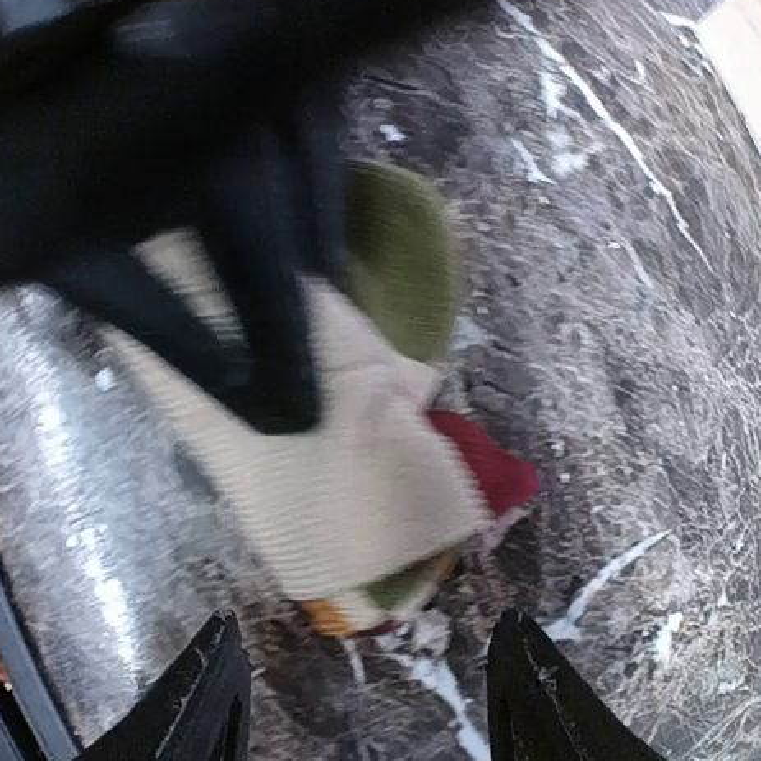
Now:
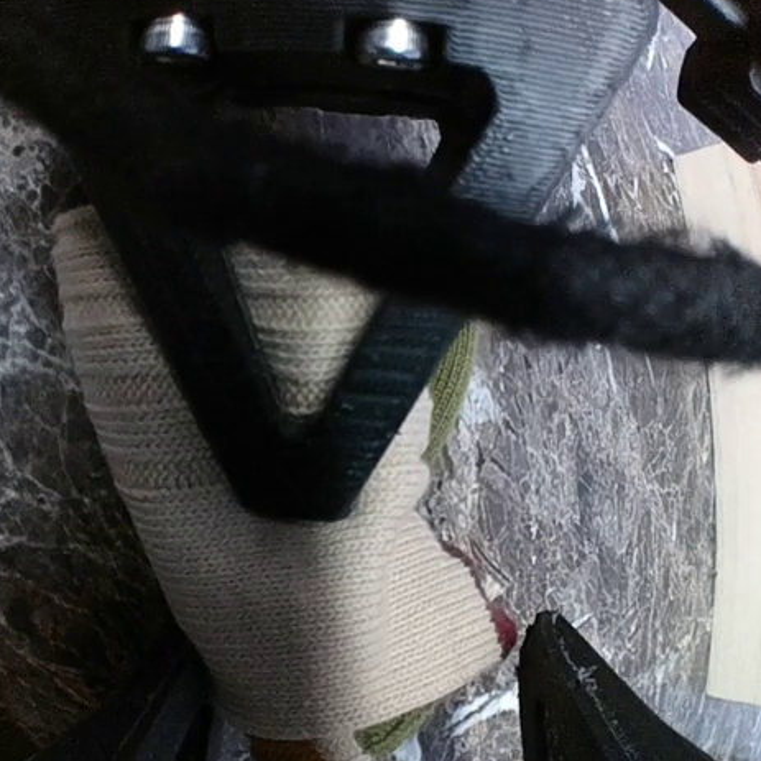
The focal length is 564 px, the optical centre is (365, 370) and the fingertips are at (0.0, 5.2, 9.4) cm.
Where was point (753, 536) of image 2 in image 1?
out of view
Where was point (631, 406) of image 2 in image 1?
[681, 299]
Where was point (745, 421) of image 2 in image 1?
out of view
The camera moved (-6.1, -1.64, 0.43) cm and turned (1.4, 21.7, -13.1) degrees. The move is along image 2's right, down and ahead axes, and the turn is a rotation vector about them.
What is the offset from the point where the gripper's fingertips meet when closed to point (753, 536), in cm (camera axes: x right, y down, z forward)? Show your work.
In image 1: out of view, so can't triangulate
Estimated depth ≈ 23.6 cm
Right of the camera ≈ 20.1 cm
Down from the camera ≈ 8.6 cm
From the fingertips = (right, down, depth) - fingertips = (20.1, 8.6, 23.6) - (0.0, 5.2, 9.4) = (20.1, 3.4, 14.2) cm
Would the fingertips close on that exact spot? no
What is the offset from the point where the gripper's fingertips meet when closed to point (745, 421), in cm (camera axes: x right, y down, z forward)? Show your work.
In image 1: out of view, so can't triangulate
Estimated depth ≈ 24.0 cm
Right of the camera ≈ 19.2 cm
Down from the camera ≈ 2.6 cm
From the fingertips = (right, down, depth) - fingertips = (19.2, 2.6, 24.0) - (0.0, 5.2, 9.4) = (19.2, -2.6, 14.6) cm
Would the fingertips close on that exact spot? no
